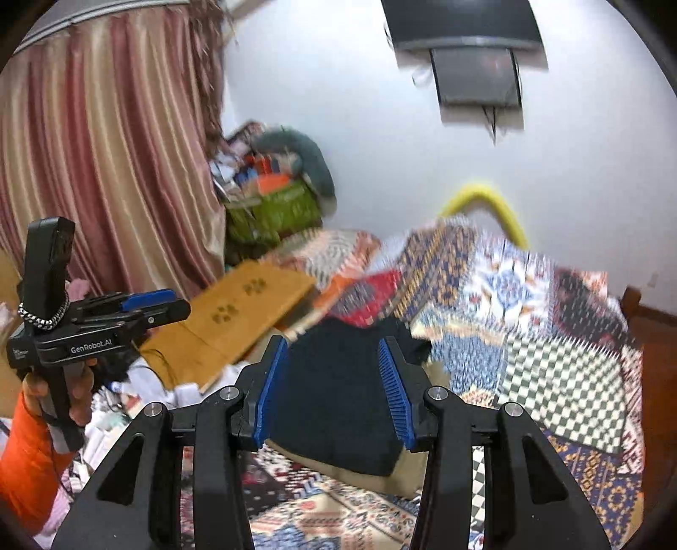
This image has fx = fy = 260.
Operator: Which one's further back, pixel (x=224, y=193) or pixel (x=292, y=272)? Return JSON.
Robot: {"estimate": "pixel (x=224, y=193)"}
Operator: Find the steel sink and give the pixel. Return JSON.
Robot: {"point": null}
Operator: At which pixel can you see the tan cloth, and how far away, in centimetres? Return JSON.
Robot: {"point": [405, 470], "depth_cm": 22.0}
